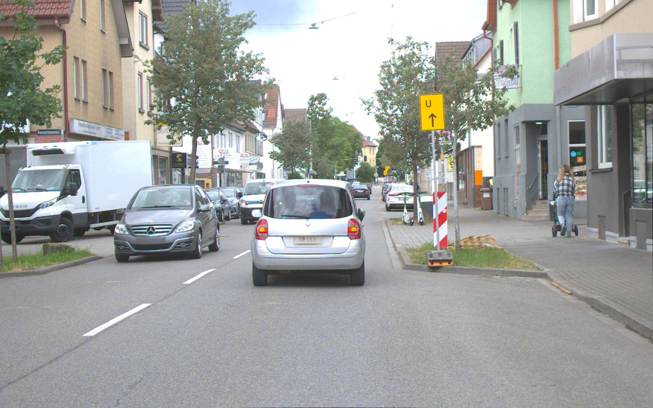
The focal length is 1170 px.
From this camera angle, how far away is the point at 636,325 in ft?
40.5

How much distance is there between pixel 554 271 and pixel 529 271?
0.46 meters

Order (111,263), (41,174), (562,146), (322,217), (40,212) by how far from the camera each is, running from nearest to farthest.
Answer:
(322,217)
(111,263)
(40,212)
(41,174)
(562,146)

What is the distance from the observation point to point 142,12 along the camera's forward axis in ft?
173

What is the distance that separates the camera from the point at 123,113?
47954 millimetres

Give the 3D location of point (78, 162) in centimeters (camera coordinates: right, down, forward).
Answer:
(-737, -111, 3499)

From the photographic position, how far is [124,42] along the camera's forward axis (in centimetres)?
4837

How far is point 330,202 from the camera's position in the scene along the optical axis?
53.4ft

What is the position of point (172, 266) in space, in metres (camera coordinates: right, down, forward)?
(-2.78, 1.20, 21.37)

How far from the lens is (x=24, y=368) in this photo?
9403mm

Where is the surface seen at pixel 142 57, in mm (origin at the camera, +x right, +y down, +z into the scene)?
(-8233, -6400, 52739)

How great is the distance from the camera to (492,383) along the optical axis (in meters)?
8.88

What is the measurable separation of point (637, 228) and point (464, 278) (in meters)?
7.12

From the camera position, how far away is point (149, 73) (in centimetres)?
5360

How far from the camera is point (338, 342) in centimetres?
1095

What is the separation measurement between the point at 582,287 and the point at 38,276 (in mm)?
9329

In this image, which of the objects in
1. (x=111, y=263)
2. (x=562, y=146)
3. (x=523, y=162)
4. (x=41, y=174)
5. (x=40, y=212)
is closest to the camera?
(x=111, y=263)

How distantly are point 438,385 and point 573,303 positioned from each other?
255 inches

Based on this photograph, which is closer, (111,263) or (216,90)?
(111,263)

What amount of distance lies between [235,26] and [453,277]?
28.8 m

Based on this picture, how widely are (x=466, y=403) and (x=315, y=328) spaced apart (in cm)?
408

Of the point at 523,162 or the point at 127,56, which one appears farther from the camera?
the point at 127,56
